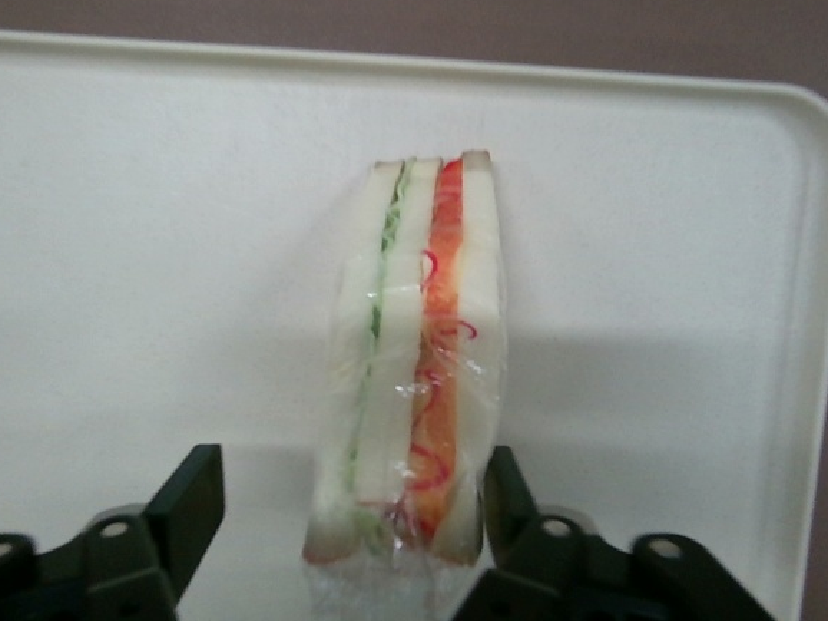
1. What distance is the cream tray at (123, 220) from the robot's fingertips in centimeters? Use a full sentence.
Measured from the fingertips, the cream tray at (123, 220) is 13.9 cm away.
2. lateral/vertical alignment correction for the sandwich at (416, 364)
Report lengths in centimeters. Use a full sentence.
The planar move that aligns the end effector with the sandwich at (416, 364) is 1.7 cm right and 3.5 cm up.
3. What's the camera's distance to the sandwich at (416, 364) in centimeters? Tell me briefly.
The sandwich at (416, 364) is at a depth of 14.3 cm.
